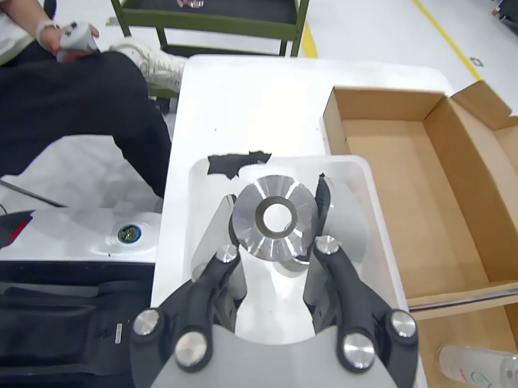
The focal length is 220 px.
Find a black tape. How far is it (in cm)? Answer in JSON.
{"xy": [236, 163], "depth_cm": 24.3}
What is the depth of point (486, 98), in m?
0.376
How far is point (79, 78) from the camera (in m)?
0.368
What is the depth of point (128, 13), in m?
0.703
